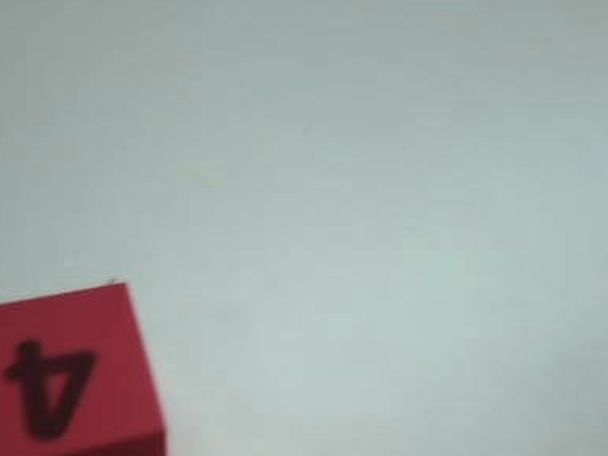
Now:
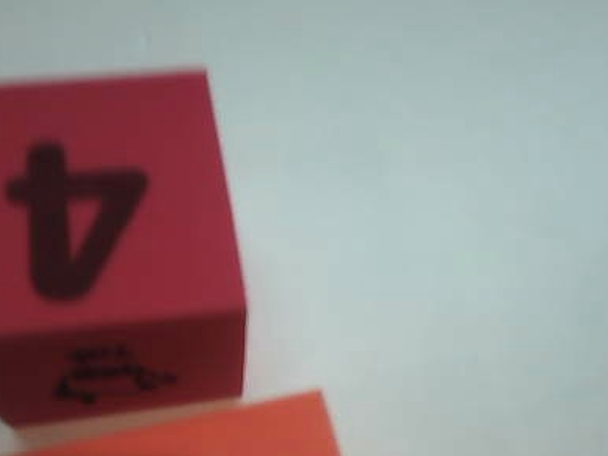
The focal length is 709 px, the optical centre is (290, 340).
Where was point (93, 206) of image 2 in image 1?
[62, 377]
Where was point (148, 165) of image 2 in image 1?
[95, 347]
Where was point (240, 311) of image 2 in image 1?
[162, 432]
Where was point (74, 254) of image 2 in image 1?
[52, 410]
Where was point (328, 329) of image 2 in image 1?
[228, 444]
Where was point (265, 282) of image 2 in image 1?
[180, 416]
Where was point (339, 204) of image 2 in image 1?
[228, 355]
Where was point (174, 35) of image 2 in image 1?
[98, 248]
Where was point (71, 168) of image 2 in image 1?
[45, 355]
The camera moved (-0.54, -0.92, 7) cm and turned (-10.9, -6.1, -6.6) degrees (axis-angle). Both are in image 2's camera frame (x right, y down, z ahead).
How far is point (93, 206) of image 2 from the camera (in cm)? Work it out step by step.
Same point in image 1: (62, 377)
Lens distortion: small
Without the rotation = (62, 377) rotated by (10.9, 6.1, 6.6) degrees = (146, 221)
Shift in x = 146 - 93 = 53 px
Pixels from centre = 146 - 290 = -144 px
Depth = (focal length * move right - pixels from centre * move ahead) / shift = (709 * (-0.54) - (-144) * 7) / 53 = (-382.86 - (-1008)) / 53 = 625.14 / 53 = 11.8 cm
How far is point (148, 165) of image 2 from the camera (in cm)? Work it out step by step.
Same point in image 1: (95, 347)
Lens distortion: small
Without the rotation = (95, 347) rotated by (10.9, 6.1, 6.6) degrees = (180, 194)
Shift in x = 180 - 148 = 32 px
Pixels from centre = 180 - 290 = -110 px
Depth = (focal length * move right - pixels from centre * move ahead) / shift = (709 * (-0.54) - (-110) * 7) / 32 = (-382.86 - (-770)) / 32 = 387.14 / 32 = 12.1 cm
